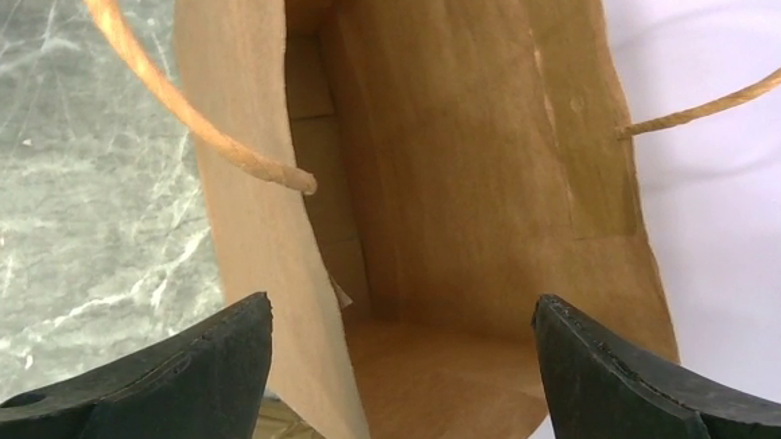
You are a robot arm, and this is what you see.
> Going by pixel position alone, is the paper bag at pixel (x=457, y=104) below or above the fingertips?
above
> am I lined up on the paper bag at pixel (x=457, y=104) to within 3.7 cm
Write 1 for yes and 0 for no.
0
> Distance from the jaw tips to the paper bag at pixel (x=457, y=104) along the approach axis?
approximately 17.8 cm
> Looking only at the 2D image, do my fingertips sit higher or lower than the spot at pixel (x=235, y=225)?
lower
